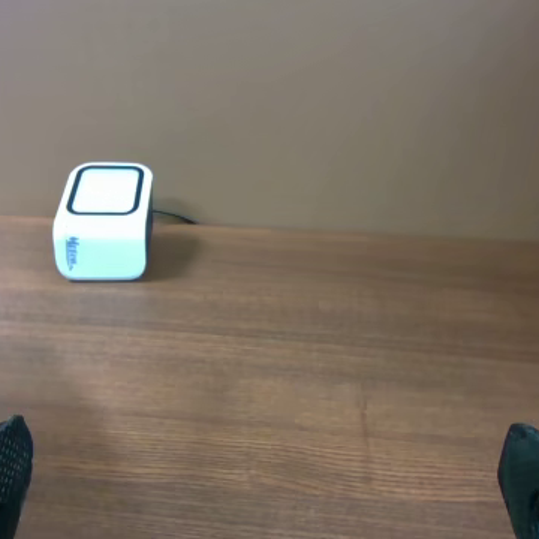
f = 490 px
Operator: If you pull the white scanner toward the centre of the photo, on which side of it are you, right or left?
Robot: right
Operator: From the camera's view, does the white scanner add to the count of things on the gripper's right side?
Robot: no
